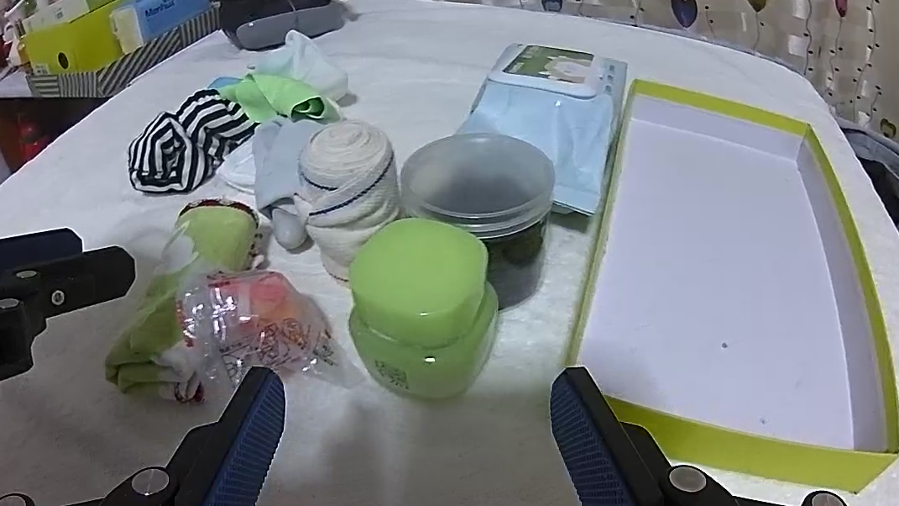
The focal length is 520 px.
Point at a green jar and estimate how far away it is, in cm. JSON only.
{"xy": [423, 318], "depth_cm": 17.2}
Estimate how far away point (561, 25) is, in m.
0.534
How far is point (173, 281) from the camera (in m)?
0.228
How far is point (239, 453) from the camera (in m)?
0.086
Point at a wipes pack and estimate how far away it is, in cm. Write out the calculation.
Location: (553, 97)
Endpoints: (471, 109), (612, 138)
Apparent size = √((612 - 471)² + (138 - 109)²) = 144 px
Real size ≈ 7.7 cm
Distance from the camera = focal length · real size / apparent size = 520 · 7.7 / 144 = 27.8 cm
